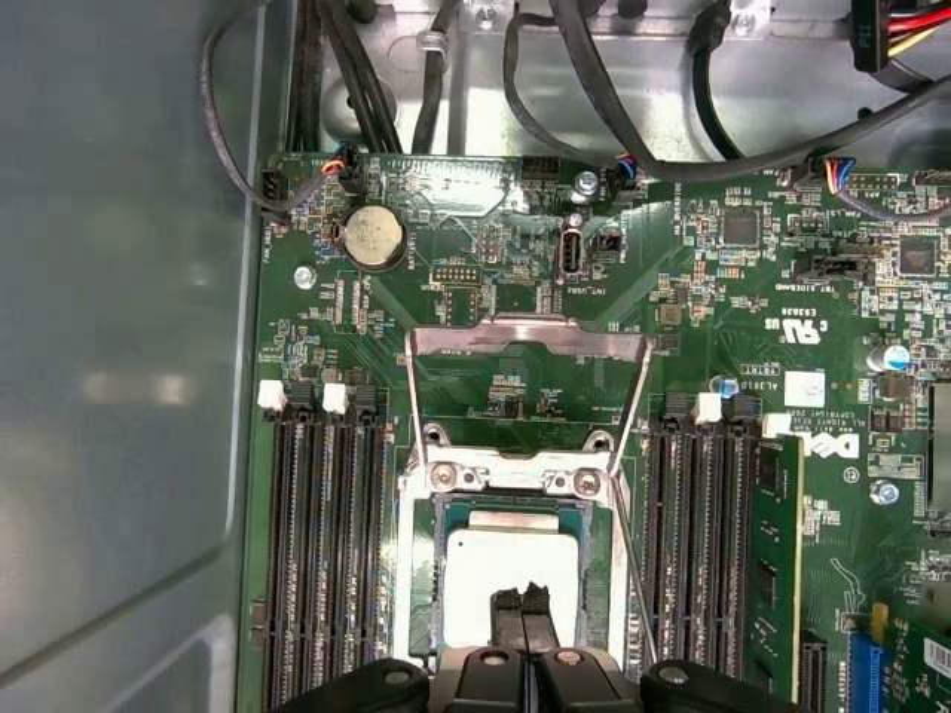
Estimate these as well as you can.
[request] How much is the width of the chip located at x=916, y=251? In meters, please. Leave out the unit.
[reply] 0.01
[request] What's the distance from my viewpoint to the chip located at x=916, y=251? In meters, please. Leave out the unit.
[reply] 0.19
